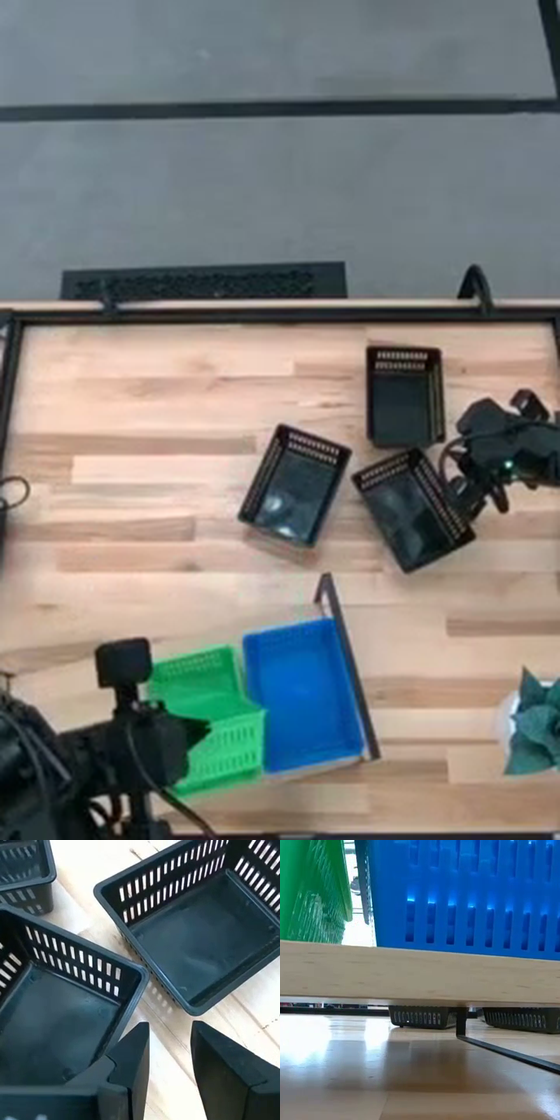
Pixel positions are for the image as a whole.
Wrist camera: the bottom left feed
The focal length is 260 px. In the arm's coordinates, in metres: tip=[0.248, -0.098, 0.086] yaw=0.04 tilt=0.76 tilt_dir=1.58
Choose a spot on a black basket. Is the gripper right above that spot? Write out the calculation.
Black basket: pixel (22, 1016)
Going straight down, the gripper lands at: (156, 1065)
Gap right in the image ≈ -0.109 m
Gap up in the image ≈ 0.036 m
Image right, in the arm's axes = (cos(yaw), sin(yaw)) = (cos(0.04), sin(0.04)) = (0.999, 0.040)
Image up, in the arm's axes = (-sin(yaw), cos(yaw)) = (-0.040, 0.999)
Move = gap right · image right + gap up · image up = -0.109 · (0.999, 0.040) + 0.036 · (-0.040, 0.999) = (-0.110, 0.032) m
Goal = tip + move = (0.248, -0.098) + (-0.110, 0.032) = (0.138, -0.066) m
Length of the move = √((-0.110)² + 0.032²) = 0.115 m
Lined up (within 0.02 m)? 0.115 ≥ 0.02, so no
